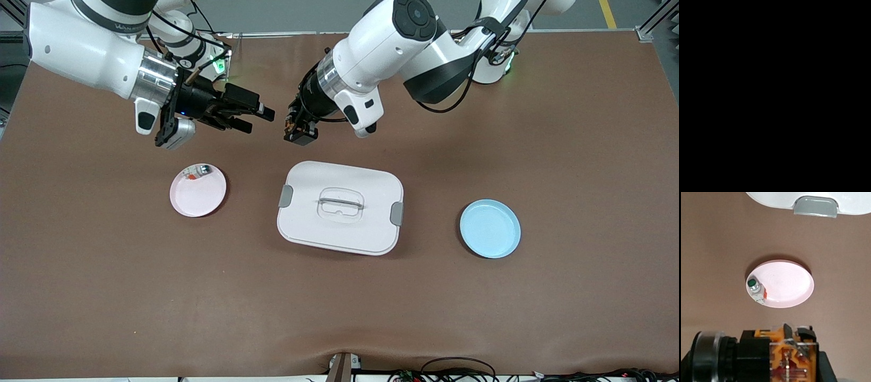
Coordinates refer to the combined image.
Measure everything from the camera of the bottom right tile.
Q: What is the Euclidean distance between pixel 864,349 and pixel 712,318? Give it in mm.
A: approx 561 mm
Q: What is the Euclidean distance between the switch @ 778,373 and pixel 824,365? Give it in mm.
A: approx 26 mm
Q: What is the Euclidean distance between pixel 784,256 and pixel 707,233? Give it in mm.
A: approx 191 mm
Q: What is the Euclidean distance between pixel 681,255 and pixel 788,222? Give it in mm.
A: approx 280 mm
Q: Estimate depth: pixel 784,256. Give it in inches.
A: Its depth is about 24.9 in.
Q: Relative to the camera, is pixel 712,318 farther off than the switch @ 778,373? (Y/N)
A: Y.
